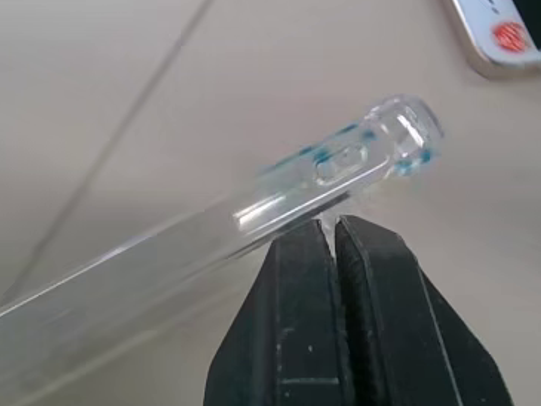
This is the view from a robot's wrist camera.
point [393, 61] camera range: 17.0 cm
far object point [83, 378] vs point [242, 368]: point [83, 378]
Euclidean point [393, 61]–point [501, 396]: 12.6 cm
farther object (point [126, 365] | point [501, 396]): point [126, 365]
